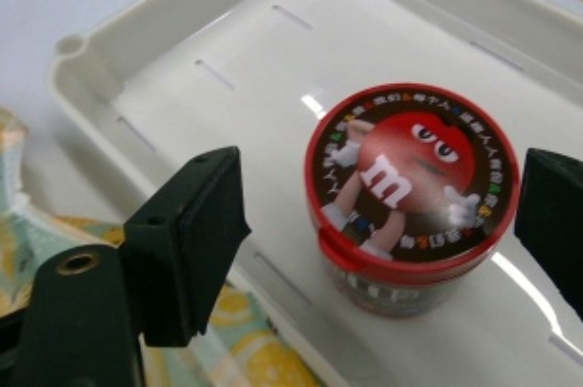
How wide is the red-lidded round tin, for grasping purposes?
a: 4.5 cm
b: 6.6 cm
b
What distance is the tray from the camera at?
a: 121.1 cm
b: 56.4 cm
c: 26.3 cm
c
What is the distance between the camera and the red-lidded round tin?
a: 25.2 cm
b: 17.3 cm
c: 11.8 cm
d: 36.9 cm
c
